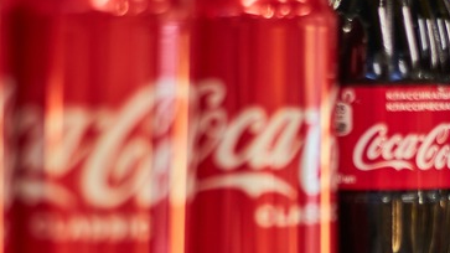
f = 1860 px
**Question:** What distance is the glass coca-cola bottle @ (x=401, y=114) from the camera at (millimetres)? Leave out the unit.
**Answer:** 569

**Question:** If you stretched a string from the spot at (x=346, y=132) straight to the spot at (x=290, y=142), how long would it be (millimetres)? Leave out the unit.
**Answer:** 48

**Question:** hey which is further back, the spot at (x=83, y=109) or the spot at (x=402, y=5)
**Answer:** spot at (x=402, y=5)

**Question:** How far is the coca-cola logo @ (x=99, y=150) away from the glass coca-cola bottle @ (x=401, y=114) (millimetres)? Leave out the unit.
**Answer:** 111

